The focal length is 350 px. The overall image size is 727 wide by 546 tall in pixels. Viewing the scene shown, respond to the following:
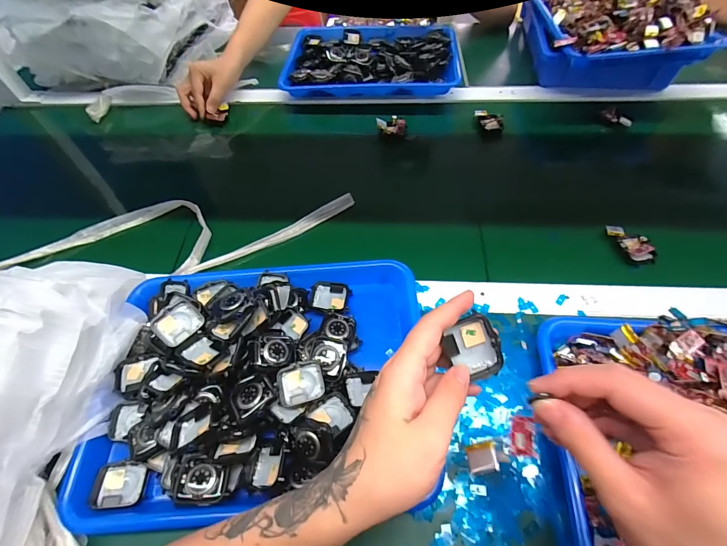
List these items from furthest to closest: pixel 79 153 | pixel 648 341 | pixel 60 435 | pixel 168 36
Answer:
pixel 79 153 > pixel 168 36 > pixel 648 341 > pixel 60 435

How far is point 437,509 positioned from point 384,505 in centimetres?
15.2

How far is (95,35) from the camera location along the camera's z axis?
2.020ft

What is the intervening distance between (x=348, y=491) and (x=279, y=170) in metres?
2.513

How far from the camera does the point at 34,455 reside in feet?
0.978

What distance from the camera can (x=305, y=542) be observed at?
201mm

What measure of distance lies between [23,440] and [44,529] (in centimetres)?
7.9

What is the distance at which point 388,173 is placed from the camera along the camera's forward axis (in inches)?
46.89

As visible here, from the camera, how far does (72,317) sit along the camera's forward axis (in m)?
0.312

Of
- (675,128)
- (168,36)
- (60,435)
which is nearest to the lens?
(60,435)

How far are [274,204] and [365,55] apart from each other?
2014 mm

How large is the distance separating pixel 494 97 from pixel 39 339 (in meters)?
0.737

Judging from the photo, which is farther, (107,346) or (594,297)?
(594,297)

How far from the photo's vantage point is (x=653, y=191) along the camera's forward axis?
1.153 m

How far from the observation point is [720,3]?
2.376ft

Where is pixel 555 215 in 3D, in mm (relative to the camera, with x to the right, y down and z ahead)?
(705, -211, 1305)

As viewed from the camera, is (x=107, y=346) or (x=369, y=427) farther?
(x=107, y=346)

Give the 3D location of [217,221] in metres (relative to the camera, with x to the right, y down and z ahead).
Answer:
(-0.962, -0.339, 2.333)

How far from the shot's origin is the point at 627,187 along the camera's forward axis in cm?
119.1

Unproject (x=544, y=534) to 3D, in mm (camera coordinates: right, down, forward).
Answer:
(154, 222, 301)

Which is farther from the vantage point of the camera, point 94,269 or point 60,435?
point 94,269

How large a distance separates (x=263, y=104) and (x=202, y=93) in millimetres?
106

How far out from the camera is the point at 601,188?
1.229m
